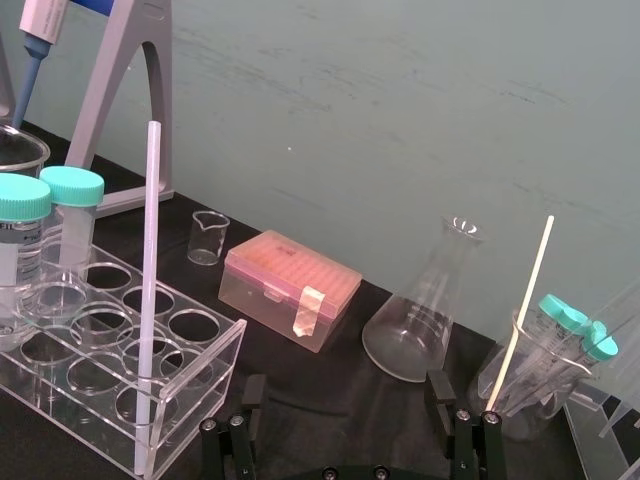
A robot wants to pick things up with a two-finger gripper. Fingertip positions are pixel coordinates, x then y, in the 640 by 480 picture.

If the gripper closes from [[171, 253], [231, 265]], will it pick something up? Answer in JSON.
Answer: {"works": false, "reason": "misses"}

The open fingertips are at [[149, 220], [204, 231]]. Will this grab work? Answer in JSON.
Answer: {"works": false, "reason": "finger_hits_object"}

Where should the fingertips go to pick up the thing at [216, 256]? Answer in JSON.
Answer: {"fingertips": [[177, 236], [233, 247]]}

